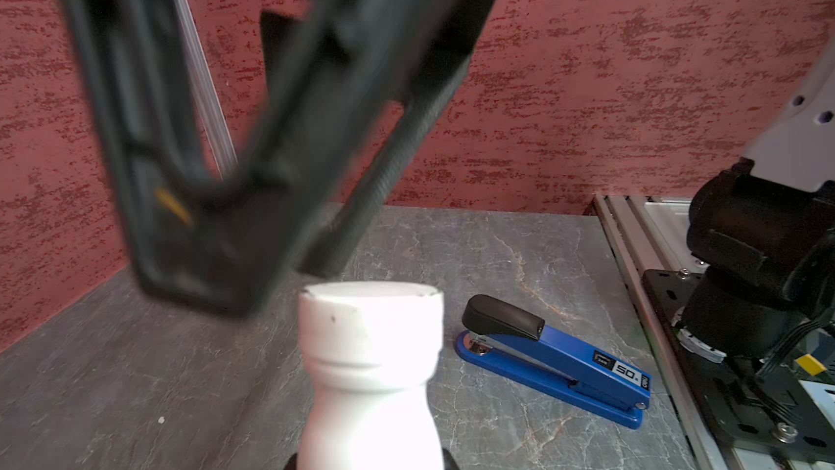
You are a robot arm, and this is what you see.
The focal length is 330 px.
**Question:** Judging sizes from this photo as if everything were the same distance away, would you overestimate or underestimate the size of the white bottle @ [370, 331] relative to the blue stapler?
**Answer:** overestimate

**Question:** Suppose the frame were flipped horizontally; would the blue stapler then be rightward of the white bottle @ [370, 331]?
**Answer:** no

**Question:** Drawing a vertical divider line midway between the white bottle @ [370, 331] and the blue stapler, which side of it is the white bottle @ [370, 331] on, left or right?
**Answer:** left

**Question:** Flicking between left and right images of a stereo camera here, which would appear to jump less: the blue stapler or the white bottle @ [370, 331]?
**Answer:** the blue stapler

